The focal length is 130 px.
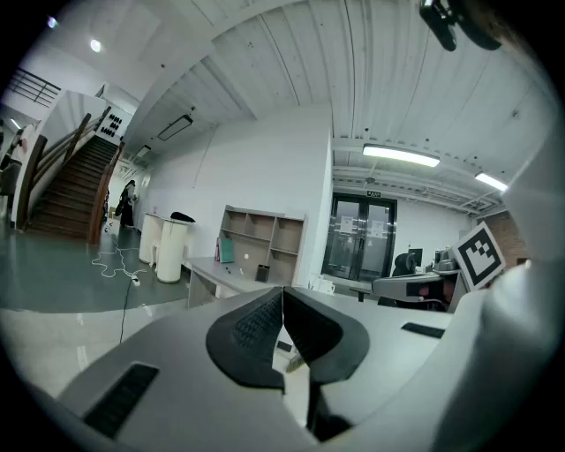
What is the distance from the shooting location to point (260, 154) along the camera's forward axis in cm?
152.4

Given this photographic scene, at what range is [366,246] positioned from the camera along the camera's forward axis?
3228 millimetres

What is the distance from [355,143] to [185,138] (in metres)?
3.62

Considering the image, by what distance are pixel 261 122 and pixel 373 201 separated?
11.454 ft

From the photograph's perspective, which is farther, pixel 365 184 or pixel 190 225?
pixel 365 184

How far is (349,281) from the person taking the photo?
3221 mm

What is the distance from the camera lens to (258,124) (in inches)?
65.77

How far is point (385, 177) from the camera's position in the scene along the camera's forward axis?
7.934ft

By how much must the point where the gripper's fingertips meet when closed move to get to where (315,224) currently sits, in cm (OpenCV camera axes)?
(30.2, -4.0, 104.1)

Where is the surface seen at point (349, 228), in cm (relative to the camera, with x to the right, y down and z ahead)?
(191.4, 14.2, 347.2)

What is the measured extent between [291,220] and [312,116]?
135.9 cm

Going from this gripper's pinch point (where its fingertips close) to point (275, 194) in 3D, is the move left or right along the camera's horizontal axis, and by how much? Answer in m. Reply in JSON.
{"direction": "left", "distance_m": 0.054}

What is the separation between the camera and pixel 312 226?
1.16m

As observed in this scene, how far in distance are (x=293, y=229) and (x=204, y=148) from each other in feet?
7.36

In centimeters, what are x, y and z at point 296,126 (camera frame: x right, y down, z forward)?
(19.4, -118.3, 142.0)

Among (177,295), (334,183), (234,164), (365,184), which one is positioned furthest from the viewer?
(334,183)

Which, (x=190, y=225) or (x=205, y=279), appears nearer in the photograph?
(x=205, y=279)

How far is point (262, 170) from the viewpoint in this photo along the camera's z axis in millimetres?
1463

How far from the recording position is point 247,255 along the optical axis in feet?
4.39

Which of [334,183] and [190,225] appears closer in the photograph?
[190,225]

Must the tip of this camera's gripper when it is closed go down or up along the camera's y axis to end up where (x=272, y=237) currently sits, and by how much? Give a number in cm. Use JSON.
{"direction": "down", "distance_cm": 7.3}

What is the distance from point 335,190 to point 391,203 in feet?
5.58

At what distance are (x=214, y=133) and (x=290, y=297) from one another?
2871 mm

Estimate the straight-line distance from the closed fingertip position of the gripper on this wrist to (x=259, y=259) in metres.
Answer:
1.23

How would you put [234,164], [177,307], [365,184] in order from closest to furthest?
[177,307]
[234,164]
[365,184]

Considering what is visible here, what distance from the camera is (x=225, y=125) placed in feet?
6.51

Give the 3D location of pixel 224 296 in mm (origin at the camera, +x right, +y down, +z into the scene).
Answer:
(-620, 817, 1317)
